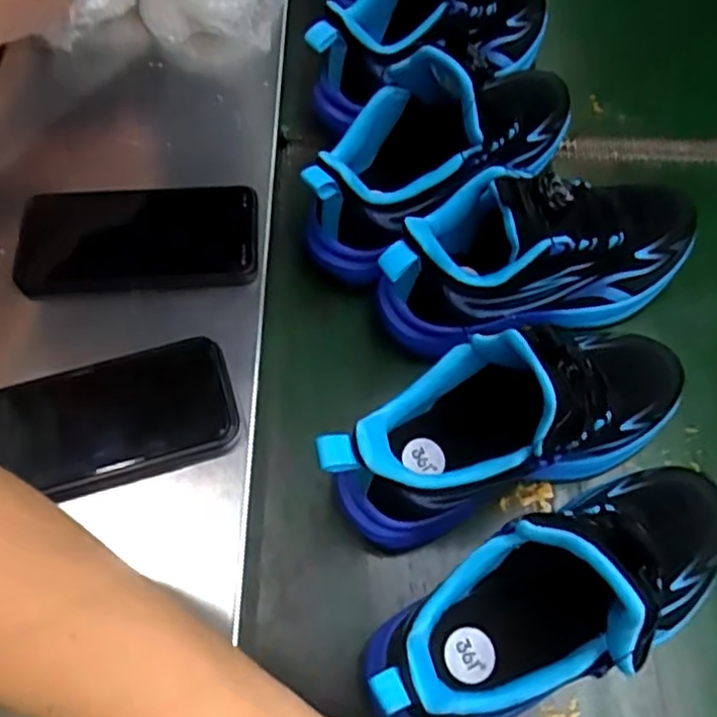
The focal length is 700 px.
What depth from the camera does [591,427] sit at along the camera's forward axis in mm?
384

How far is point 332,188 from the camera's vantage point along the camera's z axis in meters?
0.426

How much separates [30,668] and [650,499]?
0.317m

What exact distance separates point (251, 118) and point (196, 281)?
0.167 m

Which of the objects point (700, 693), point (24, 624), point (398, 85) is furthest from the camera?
point (398, 85)

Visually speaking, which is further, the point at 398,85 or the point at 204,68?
the point at 204,68

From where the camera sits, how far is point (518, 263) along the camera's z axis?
0.410 meters

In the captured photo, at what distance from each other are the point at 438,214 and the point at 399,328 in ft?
0.263

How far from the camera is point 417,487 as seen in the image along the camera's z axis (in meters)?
0.361

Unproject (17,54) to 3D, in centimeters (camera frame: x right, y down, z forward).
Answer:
(-29.3, -26.2, 59.9)

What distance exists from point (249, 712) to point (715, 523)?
0.934 feet

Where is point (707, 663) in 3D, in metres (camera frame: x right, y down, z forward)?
(0.202, 0.176, 0.402)

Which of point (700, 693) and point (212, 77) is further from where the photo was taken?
point (212, 77)

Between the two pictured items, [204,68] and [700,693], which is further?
[204,68]

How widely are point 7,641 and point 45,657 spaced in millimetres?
13

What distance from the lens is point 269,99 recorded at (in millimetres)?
574

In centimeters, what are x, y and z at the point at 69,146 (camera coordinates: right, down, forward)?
(-23.5, -17.2, 56.6)

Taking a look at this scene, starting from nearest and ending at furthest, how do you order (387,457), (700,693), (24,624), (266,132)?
(24,624)
(387,457)
(700,693)
(266,132)

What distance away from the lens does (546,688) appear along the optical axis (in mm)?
312

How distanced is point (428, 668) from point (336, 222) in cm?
27.9

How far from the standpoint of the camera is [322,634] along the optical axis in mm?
402

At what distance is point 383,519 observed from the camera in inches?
15.71

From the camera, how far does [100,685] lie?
9.07 inches
